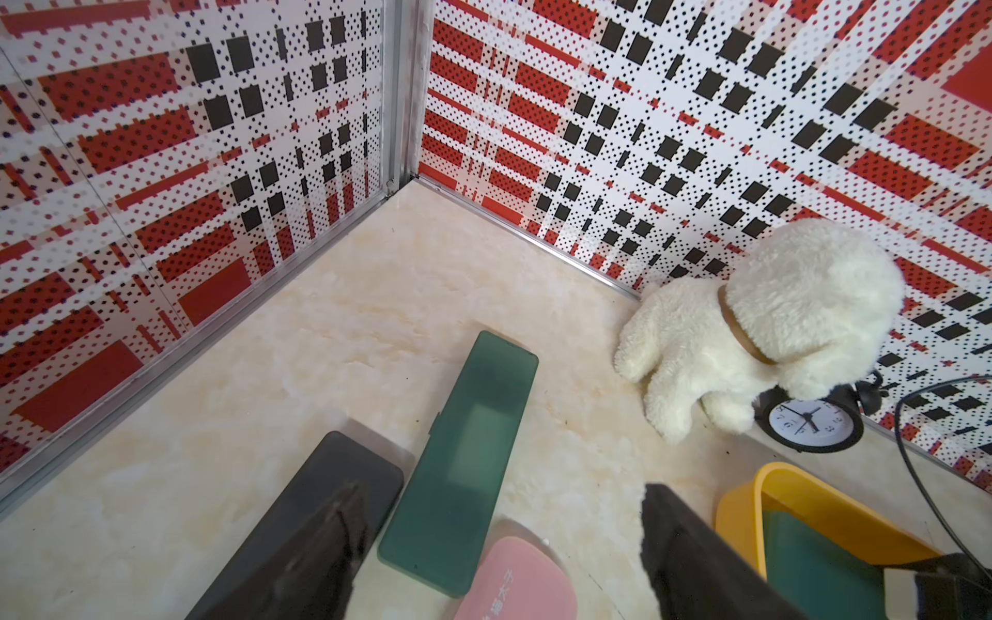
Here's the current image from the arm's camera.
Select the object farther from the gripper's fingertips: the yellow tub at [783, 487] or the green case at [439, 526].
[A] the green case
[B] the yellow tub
B
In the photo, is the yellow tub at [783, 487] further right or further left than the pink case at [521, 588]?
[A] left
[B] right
B
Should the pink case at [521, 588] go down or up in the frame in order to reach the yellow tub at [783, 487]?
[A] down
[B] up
B
